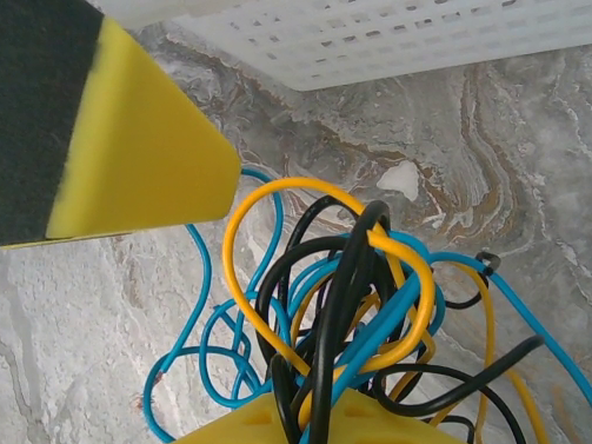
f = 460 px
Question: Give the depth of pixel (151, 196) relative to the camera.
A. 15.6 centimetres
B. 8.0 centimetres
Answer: B

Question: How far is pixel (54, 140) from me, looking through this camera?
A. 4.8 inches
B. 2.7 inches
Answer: B

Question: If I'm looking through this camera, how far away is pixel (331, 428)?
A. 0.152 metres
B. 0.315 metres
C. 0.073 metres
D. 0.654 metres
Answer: C

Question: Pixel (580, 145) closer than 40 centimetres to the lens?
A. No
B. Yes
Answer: B

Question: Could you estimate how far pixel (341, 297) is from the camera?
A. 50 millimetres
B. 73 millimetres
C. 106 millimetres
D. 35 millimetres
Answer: B

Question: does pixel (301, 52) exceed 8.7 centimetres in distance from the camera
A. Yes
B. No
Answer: A

